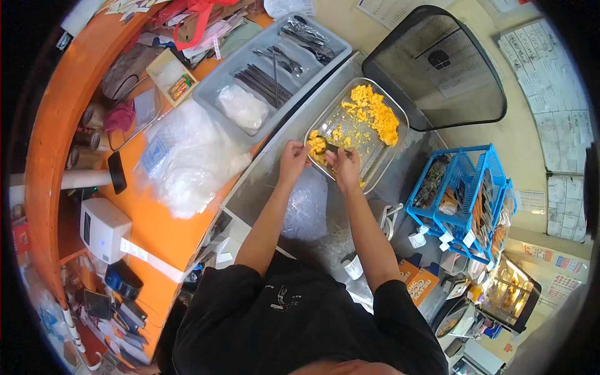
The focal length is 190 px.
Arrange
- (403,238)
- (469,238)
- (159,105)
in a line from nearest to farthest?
1. (469,238)
2. (159,105)
3. (403,238)

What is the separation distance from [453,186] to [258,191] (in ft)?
2.30

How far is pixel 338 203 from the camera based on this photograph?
0.68 meters

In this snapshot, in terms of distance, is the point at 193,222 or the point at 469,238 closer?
the point at 469,238

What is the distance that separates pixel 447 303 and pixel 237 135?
148.6 centimetres

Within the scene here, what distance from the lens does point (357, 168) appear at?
50.8cm

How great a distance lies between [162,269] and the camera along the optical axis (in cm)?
52.6

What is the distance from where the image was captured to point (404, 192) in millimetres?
692

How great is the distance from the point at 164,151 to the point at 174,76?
26.2 cm

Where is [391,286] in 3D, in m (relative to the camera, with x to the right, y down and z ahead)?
(0.182, 0.204, 0.341)

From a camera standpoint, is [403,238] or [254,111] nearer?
[254,111]

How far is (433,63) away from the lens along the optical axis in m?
0.44

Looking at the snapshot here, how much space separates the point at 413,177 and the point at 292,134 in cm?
51.2

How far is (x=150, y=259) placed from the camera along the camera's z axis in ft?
1.67

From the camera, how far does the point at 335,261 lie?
650 mm

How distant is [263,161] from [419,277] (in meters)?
0.76

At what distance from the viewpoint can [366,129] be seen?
636 mm

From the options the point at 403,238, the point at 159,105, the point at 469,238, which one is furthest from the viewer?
the point at 403,238

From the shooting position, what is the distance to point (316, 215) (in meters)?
0.63

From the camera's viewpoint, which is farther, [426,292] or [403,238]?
[403,238]

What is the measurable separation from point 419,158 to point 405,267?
445mm

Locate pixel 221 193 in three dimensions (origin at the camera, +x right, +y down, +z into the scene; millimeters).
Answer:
(-265, 11, 567)

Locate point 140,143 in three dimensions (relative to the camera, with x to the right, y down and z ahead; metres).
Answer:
(-0.598, -0.170, 0.492)
